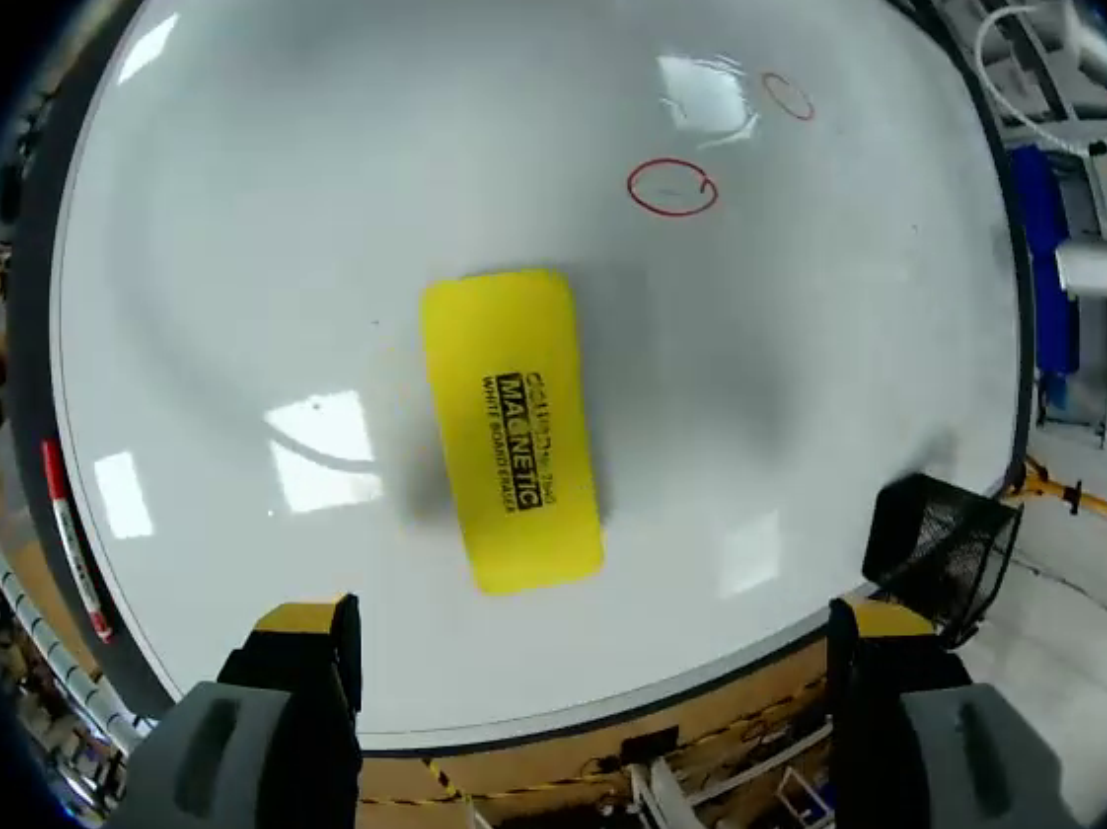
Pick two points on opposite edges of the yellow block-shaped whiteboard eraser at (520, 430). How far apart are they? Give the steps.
Real size ≈ 4.6 cm
Opposite edges: (443, 442), (584, 421)
Size in the image = √((584 − 443)² + (442 − 421)²) = 143 px
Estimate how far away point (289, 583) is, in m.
0.14
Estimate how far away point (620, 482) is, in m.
0.17
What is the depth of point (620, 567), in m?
0.18
